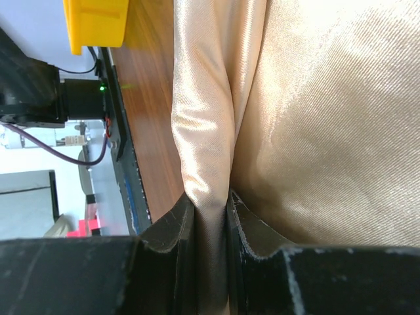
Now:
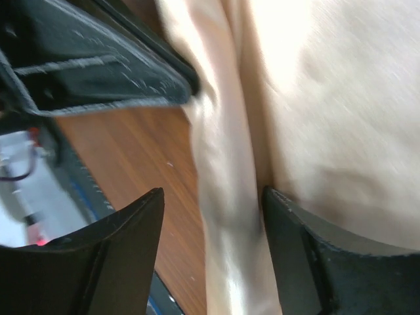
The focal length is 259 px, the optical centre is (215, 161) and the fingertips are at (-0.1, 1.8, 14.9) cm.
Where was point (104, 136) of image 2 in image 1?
[158, 144]
